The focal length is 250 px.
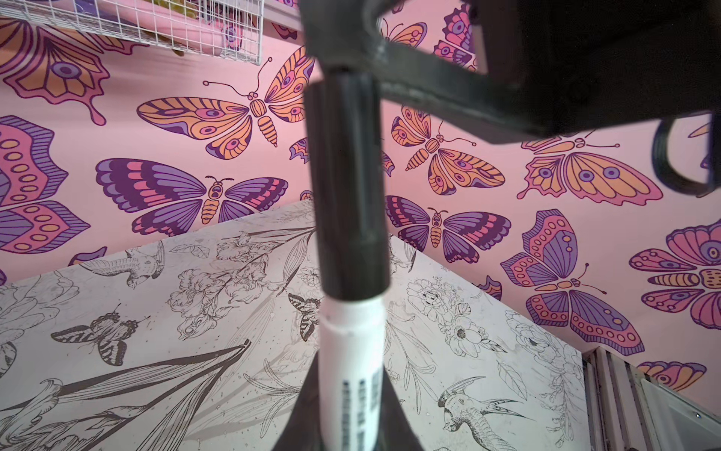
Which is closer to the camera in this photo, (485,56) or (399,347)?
(485,56)

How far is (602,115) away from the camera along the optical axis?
0.070 m

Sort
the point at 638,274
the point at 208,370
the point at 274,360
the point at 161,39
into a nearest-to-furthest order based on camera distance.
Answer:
the point at 161,39 < the point at 208,370 < the point at 274,360 < the point at 638,274

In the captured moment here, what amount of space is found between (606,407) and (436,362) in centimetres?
29.0

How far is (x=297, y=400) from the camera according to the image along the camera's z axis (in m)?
0.069

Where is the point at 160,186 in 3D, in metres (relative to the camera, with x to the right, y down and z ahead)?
(-0.335, -0.057, 0.459)

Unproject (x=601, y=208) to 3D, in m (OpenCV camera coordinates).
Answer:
(0.477, -0.021, 0.472)

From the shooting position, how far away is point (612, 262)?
0.481m

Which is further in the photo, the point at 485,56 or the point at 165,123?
the point at 165,123

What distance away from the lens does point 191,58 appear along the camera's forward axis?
1.358 feet

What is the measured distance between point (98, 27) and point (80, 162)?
0.791 feet

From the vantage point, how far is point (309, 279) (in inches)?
19.29

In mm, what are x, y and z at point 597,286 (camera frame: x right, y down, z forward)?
(500, 123, 502)

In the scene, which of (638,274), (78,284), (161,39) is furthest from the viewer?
(638,274)

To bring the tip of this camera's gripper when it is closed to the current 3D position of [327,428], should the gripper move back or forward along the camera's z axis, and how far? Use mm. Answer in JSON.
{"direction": "back", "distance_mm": 38}

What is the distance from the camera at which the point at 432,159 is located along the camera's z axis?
0.648 metres

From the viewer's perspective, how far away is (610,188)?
458 mm

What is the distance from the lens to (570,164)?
48.4cm

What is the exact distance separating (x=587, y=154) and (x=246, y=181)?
690 mm

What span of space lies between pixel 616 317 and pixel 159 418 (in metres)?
0.763

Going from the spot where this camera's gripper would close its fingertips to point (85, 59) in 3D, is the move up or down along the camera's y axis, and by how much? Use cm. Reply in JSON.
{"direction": "up", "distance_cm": 24.7}

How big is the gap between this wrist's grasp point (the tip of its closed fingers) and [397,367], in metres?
0.339

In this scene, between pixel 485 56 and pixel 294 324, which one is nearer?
pixel 485 56

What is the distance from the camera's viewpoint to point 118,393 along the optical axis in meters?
0.279

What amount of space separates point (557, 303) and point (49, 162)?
92.0 centimetres

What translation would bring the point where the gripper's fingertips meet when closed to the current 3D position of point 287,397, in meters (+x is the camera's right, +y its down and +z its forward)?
(-0.073, 0.156, 0.221)

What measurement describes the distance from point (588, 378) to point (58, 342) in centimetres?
80.5
